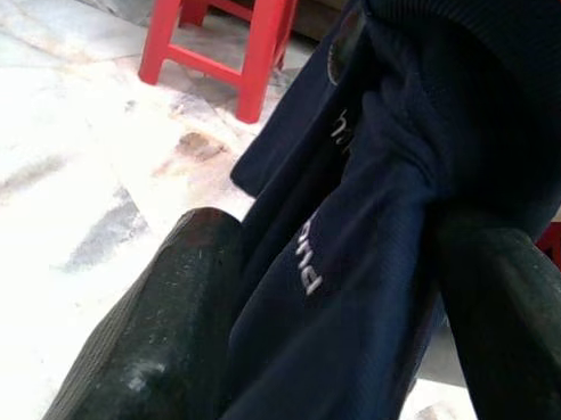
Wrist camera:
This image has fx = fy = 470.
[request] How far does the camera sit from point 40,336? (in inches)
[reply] Its depth is about 32.3 in.
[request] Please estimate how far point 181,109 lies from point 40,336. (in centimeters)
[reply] Approximately 65.3 cm.
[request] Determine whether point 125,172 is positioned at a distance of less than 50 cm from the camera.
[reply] no
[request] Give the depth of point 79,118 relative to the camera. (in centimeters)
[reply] It's roughly 110.5 cm from the lens.
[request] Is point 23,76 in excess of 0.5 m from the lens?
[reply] yes
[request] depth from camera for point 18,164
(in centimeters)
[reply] Depth: 99.2 cm.
